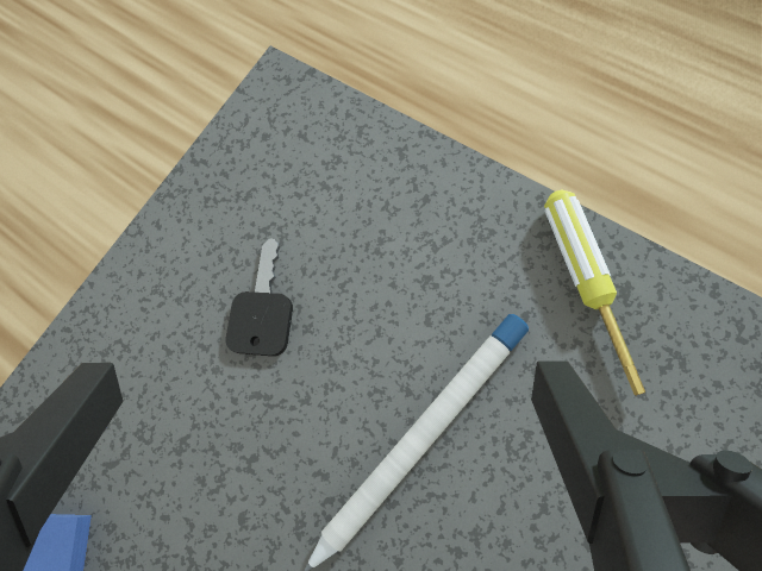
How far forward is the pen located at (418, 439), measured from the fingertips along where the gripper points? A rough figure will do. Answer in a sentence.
Along the gripper's pointing direction, the pen located at (418, 439) lies ahead of the fingertips by 6 cm.
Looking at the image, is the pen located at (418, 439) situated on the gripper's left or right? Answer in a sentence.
To line up with the pen located at (418, 439), the gripper must shift right.
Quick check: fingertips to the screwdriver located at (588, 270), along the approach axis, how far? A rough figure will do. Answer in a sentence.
The along-axis distance from the fingertips to the screwdriver located at (588, 270) works out to 9 cm.
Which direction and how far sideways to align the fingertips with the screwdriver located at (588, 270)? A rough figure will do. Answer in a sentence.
The lateral shift required before the jaws line up with the screwdriver located at (588, 270) is 8 cm right.
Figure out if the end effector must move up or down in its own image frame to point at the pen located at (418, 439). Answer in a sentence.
Judging by the wrist camera, the tool tip reaches alignment with the pen located at (418, 439) by moving down.
